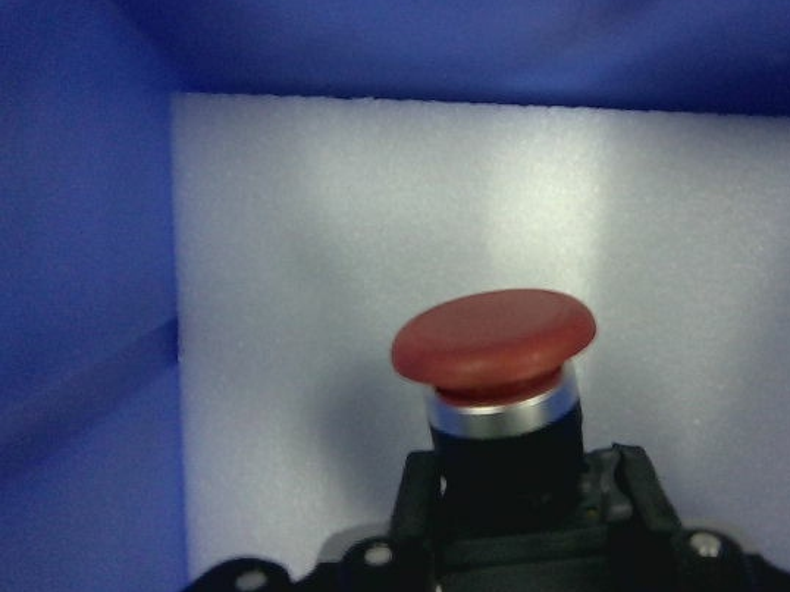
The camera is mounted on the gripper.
What's the left-right, up-down, front-back correction to get the jaws on the red button? [cm] Round it.
Left by 1 cm, up by 4 cm, back by 2 cm.
